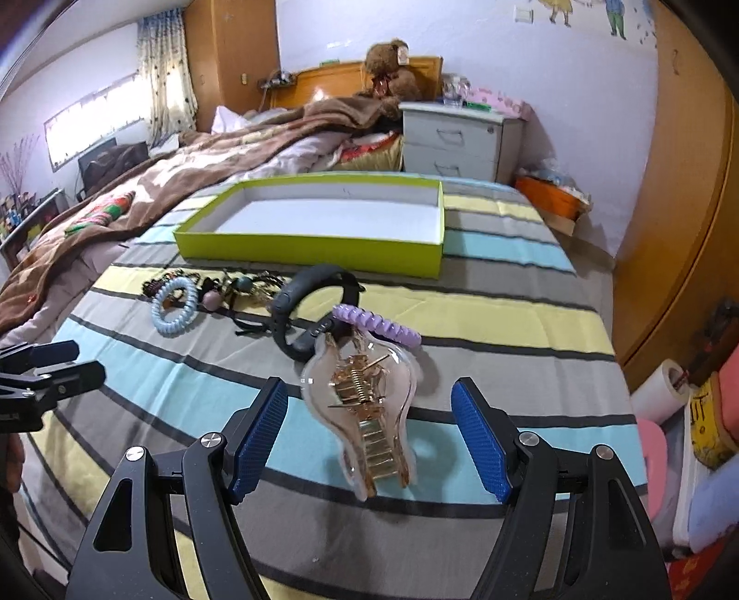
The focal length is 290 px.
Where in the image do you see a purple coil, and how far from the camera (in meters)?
(377, 323), 0.142 meters

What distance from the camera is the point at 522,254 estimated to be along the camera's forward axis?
9.74 inches

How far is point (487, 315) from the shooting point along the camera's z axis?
0.19m

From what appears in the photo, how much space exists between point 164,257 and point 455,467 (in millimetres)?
357

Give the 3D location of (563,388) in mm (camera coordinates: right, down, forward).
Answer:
(124, 50, 144)

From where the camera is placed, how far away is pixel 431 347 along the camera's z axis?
0.577 feet

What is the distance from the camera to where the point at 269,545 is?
0.306 ft

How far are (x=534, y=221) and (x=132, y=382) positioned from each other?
1.453 ft

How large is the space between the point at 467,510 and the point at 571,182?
54.65 inches

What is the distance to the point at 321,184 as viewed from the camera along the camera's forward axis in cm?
33.4

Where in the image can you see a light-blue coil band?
(172, 306)

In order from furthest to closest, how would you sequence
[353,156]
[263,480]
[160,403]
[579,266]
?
1. [579,266]
2. [353,156]
3. [160,403]
4. [263,480]

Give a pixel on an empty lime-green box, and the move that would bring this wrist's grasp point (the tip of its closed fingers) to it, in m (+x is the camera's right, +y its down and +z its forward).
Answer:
(314, 244), offset (-0.044, -0.089, 0.093)

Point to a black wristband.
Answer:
(314, 314)

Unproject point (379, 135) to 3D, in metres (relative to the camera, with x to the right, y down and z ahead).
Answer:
(0.049, -0.713, 1.008)

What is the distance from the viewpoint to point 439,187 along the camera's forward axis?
30.4 cm

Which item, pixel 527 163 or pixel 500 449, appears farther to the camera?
pixel 527 163

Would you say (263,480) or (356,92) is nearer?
(263,480)

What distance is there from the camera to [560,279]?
21.9 centimetres

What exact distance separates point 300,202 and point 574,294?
32.5 centimetres

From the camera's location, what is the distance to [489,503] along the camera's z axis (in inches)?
4.12
